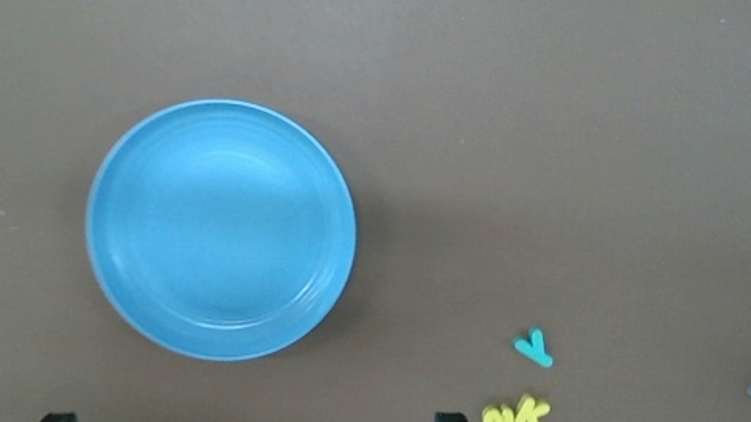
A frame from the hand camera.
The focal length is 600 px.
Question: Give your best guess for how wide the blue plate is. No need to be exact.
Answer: 20 centimetres.

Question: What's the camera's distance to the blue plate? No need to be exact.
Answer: 46 centimetres.

